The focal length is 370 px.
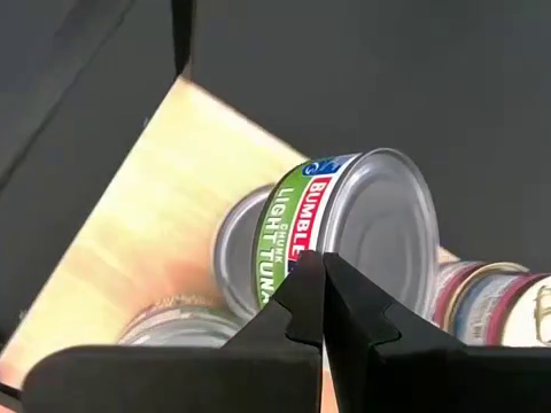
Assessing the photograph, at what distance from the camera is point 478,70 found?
34.8 centimetres

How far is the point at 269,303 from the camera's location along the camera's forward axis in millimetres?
73

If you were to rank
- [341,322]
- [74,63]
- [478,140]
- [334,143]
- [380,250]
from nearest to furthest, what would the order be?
[341,322] → [380,250] → [74,63] → [334,143] → [478,140]

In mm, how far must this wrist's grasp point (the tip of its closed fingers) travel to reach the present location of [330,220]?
17

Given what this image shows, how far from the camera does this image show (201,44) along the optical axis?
0.930 feet

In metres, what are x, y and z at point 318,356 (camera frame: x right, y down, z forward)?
(0.004, 0.016, 0.038)

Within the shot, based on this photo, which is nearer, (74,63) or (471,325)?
(471,325)

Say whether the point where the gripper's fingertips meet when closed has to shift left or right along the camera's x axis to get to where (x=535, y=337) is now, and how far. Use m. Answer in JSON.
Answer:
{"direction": "right", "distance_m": 0.122}

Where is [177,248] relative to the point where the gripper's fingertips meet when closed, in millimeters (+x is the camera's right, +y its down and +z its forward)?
(-73, 5, 117)

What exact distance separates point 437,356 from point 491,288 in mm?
194

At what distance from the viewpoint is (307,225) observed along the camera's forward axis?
11.8cm

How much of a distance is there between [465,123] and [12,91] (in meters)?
0.36

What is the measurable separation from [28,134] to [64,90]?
1.52 inches

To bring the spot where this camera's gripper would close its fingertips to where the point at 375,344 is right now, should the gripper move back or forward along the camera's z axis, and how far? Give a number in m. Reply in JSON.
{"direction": "back", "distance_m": 0.050}

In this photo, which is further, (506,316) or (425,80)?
(425,80)

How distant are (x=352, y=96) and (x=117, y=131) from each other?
7.39 inches

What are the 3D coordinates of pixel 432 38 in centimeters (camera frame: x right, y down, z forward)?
(14.4, -15.4, 33.6)

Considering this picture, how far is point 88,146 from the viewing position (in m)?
0.26

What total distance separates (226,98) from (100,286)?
160mm

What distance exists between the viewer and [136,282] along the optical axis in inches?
8.65

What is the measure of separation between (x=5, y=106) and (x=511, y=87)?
0.43 metres

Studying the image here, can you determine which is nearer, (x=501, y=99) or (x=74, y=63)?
(x=74, y=63)

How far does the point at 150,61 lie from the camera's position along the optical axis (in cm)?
27.4

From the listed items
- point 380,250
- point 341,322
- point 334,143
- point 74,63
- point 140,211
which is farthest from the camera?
point 334,143

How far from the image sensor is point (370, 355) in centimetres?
6.1

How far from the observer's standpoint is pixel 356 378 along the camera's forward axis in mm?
69

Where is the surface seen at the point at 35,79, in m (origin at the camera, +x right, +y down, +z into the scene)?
(-0.162, -0.085, 0.254)
